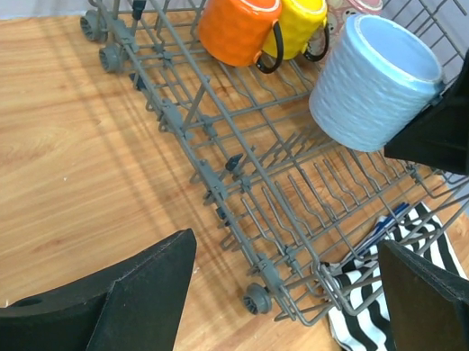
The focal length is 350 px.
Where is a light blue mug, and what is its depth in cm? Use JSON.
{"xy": [381, 76], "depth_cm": 26.6}
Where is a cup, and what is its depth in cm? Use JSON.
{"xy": [242, 11], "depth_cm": 40.5}
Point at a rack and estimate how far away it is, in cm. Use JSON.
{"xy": [296, 197], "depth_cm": 49.3}
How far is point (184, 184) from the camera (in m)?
0.419
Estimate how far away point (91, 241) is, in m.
0.344
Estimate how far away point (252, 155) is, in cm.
27.9
